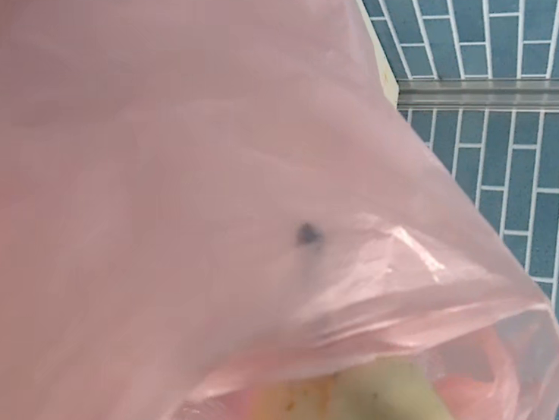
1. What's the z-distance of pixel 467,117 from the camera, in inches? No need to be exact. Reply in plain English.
Pixel 467,117 appears at a camera distance of 32 in.
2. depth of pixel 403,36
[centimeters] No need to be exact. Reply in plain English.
In camera coordinates, pixel 403,36 has a depth of 72 cm.
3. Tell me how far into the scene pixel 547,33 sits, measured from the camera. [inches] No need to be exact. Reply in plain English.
Pixel 547,33 appears at a camera distance of 25 in.
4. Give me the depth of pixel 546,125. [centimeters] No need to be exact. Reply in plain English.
The depth of pixel 546,125 is 75 cm.
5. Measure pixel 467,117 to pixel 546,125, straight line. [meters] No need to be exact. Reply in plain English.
A straight line from pixel 467,117 to pixel 546,125 would be 0.12 m long.
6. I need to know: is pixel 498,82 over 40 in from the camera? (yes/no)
no
